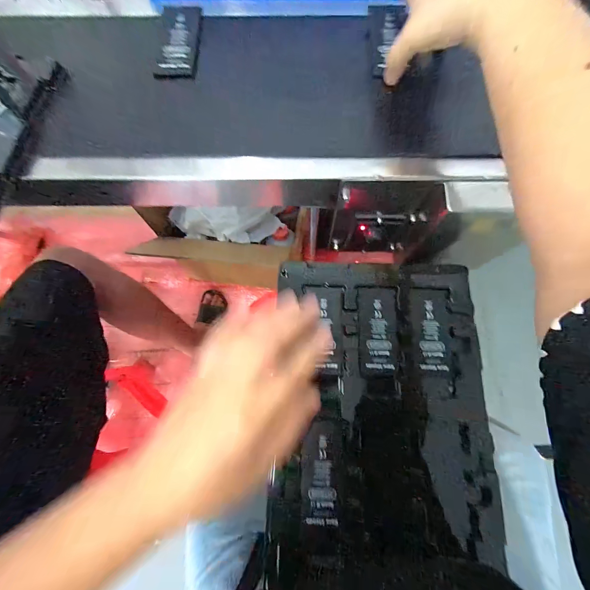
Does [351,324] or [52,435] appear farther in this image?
[52,435]

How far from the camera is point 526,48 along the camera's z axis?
17.0 cm

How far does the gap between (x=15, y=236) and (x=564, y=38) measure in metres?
1.320

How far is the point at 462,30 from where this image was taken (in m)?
0.208

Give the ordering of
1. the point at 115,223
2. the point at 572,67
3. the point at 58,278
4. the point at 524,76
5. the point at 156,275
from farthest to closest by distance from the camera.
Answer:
1. the point at 115,223
2. the point at 156,275
3. the point at 58,278
4. the point at 524,76
5. the point at 572,67

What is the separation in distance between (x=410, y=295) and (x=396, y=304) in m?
0.021

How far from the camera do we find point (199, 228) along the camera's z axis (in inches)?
29.15

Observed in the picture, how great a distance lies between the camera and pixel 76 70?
1.501ft

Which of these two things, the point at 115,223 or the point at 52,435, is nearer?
the point at 52,435

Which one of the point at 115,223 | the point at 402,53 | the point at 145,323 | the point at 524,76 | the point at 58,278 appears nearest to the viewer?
the point at 524,76

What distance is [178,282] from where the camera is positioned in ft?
3.197

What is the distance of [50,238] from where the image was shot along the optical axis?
39.76 inches

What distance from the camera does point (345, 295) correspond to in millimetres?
326

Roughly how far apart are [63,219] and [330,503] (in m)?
1.237

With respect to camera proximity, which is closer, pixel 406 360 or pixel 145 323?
pixel 406 360

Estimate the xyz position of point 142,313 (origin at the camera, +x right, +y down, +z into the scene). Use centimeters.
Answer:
(-38.1, 4.8, 71.1)

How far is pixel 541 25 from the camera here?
0.163 m

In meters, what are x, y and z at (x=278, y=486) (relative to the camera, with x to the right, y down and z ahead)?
(-0.015, 0.191, 0.278)

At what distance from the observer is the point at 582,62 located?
0.485 ft

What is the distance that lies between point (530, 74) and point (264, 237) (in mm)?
629

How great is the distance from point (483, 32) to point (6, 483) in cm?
84.7

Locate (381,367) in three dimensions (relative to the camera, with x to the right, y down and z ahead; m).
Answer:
(0.097, 0.080, 0.306)

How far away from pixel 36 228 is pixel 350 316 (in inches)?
45.92
